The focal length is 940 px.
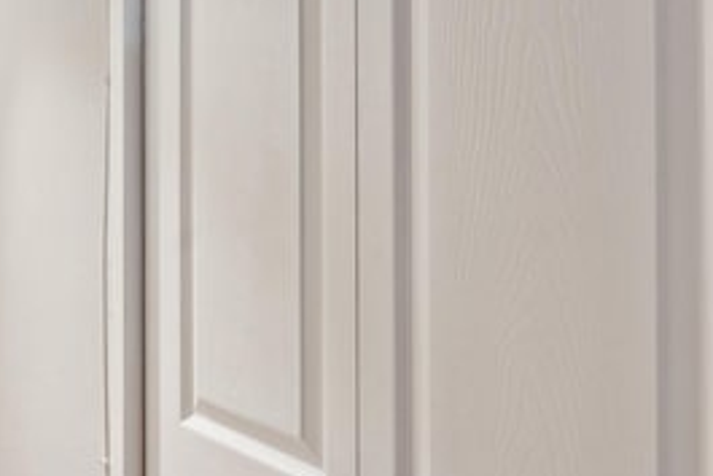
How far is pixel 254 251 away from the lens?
3.60ft

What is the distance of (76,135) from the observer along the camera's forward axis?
4.70 ft

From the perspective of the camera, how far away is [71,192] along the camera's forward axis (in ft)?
4.80

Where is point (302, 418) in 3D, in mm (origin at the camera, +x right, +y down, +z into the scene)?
(-62, 195, 1044)

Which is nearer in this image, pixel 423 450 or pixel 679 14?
pixel 679 14

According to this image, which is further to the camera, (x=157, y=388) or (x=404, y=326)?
(x=157, y=388)

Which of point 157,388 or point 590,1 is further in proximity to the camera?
point 157,388

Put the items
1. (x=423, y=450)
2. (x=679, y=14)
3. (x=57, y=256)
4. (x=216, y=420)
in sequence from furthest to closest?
(x=57, y=256)
(x=216, y=420)
(x=423, y=450)
(x=679, y=14)

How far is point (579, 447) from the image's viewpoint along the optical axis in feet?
2.48

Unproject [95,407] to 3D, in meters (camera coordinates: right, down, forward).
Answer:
(-0.40, 0.26, 1.41)

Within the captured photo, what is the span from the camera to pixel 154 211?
4.21 ft

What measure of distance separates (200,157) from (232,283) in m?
0.17

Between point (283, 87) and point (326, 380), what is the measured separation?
0.32 metres

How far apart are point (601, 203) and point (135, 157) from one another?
754 mm

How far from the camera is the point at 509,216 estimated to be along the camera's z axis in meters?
0.80

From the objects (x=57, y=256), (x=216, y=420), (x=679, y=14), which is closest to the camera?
(x=679, y=14)

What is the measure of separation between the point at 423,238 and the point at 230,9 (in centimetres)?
42

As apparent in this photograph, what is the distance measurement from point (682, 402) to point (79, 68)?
105cm

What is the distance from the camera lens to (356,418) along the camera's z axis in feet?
3.16

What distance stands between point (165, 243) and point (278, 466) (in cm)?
35

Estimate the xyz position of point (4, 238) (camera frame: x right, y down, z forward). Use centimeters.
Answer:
(-67, 0, 173)

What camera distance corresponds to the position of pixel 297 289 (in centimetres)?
104

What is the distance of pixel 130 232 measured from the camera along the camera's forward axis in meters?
1.30
